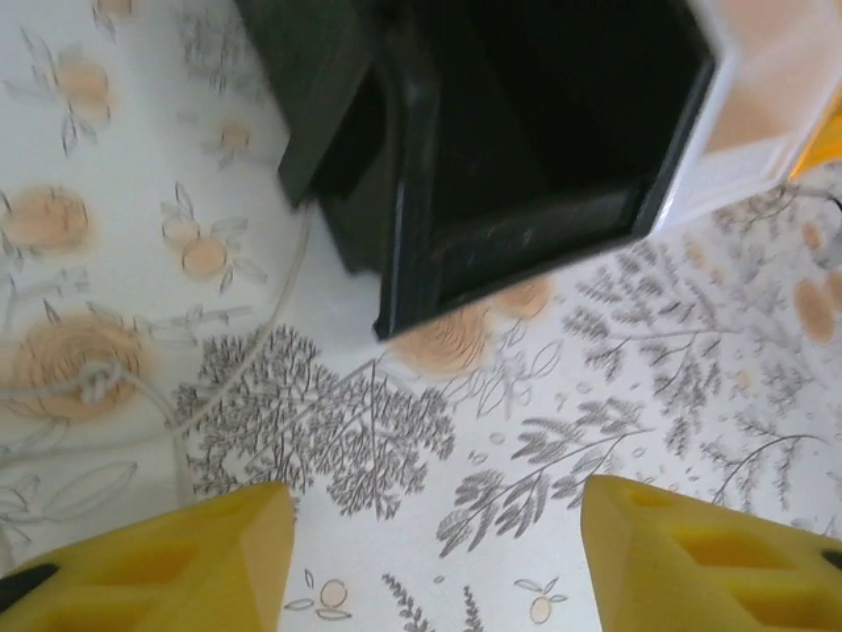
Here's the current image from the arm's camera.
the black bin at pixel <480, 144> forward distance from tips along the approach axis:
14.6 cm
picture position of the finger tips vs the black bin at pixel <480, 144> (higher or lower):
lower
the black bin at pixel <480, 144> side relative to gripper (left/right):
right
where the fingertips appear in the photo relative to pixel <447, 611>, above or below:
above
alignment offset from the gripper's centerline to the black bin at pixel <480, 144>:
right 2.0 cm; up 4.4 cm
